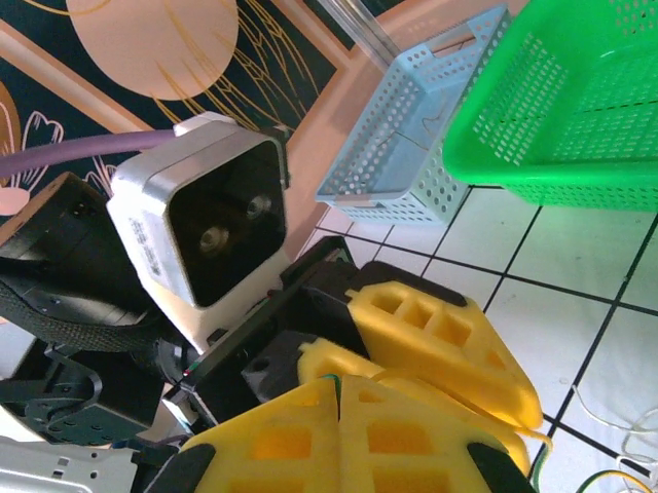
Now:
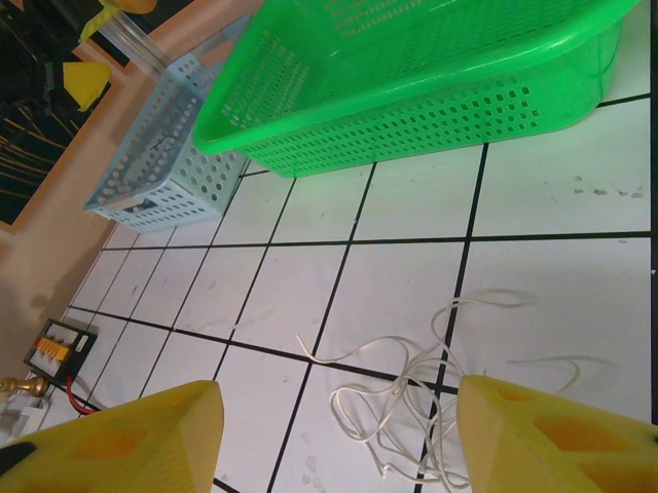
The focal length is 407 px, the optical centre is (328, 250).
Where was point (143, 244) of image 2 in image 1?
[358, 234]
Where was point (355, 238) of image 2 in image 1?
[623, 300]
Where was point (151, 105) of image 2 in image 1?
[378, 96]
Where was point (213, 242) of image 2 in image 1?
[436, 254]
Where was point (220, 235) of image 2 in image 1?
[445, 248]
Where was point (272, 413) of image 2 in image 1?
hidden
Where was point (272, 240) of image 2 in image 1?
[509, 271]
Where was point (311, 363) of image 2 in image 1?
[555, 425]
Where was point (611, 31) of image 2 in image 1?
out of view
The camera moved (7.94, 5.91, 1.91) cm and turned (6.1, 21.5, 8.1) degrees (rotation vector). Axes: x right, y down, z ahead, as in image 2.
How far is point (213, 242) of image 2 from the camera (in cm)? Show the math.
Same point in image 1: (436, 254)
Lens distortion: small
Corrected for the turn = (436, 254) rotated by (-6.1, -21.5, -8.1) degrees = (284, 293)
Shift in x = 284 − 213 = 71 px
Pixels from centre = 284 − 328 = -44 px
Depth = (focal length × move right − pixels from centre × move ahead) ÷ shift = (407 × 7.94 − (-44) × 1.91) ÷ 71 = (3231.58 − (-84.04)) ÷ 71 = 3315.62 ÷ 71 = 46.7 cm
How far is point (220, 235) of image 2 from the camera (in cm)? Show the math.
Same point in image 1: (445, 248)
Lens distortion: small
Corrected for the turn = (445, 248) rotated by (-6.1, -21.5, -8.1) degrees = (291, 286)
Shift in x = 291 − 220 = 71 px
Pixels from centre = 291 − 328 = -37 px
Depth = (focal length × move right − pixels from centre × move ahead) ÷ shift = (407 × 7.94 − (-37) × 1.91) ÷ 71 = (3231.58 − (-70.67)) ÷ 71 = 3302.25 ÷ 71 = 46.5 cm
